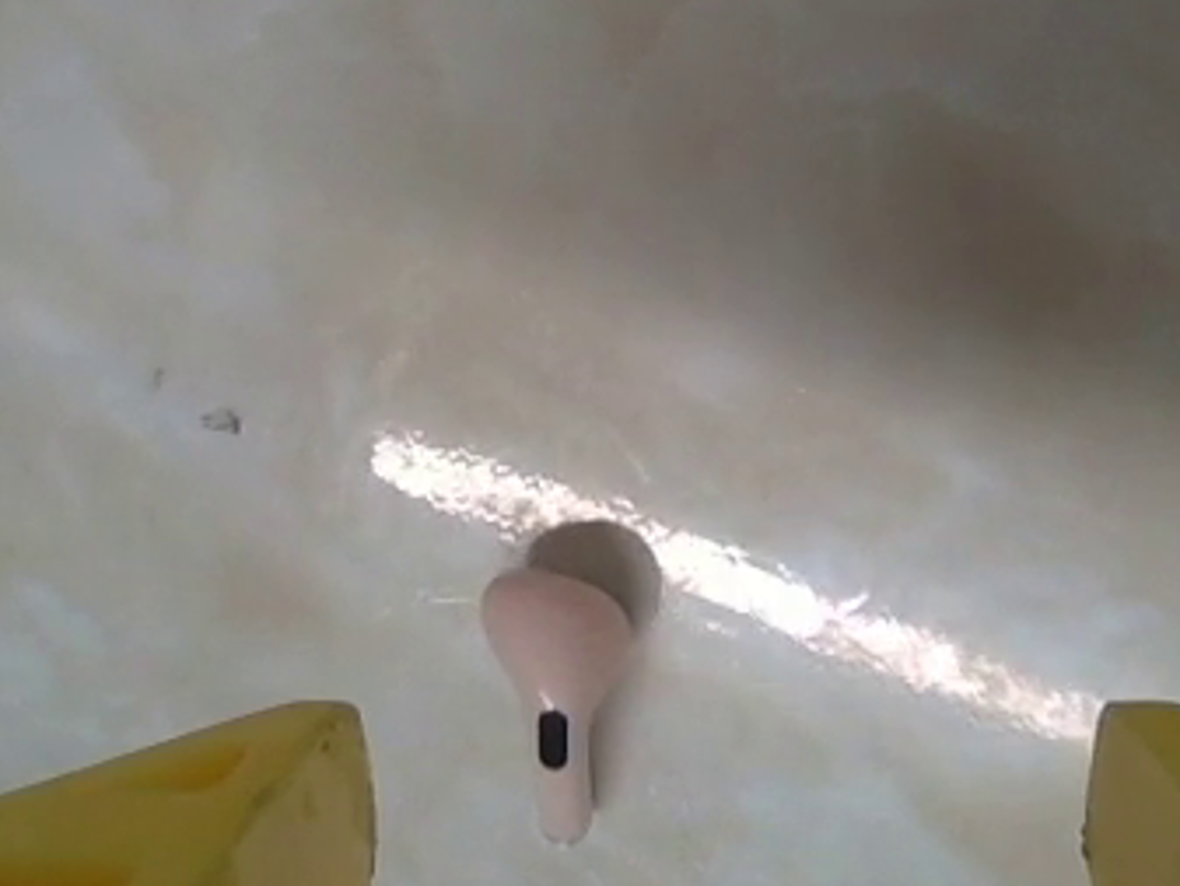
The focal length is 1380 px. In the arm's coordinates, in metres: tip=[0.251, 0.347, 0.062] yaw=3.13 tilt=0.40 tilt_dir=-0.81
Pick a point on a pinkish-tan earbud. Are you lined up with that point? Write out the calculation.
Pinkish-tan earbud: at (561, 635)
Where the gripper would land: (869, 511)
Offset right in the image ~ -0.031 m
Offset up in the image ~ -0.013 m
Image right, in the arm's axes = (cos(yaw), sin(yaw)) = (cos(3.13), sin(3.13)) = (-1.000, 0.012)
Image up, in the arm's axes = (-sin(yaw), cos(yaw)) = (-0.012, -1.000)
Move = offset right * image right + offset up * image up = -0.031 * (-1.000, 0.012) + (-0.013) * (-0.012, -1.000) = (0.031, 0.013) m
New position = tip + move = (0.251, 0.347) + (0.031, 0.013) = (0.282, 0.360) m
Distance to move = sqrt(0.031**2 + 0.013**2) = 0.034 m
Lined up (within 0.02 m)? 0.034 >= 0.02, so no
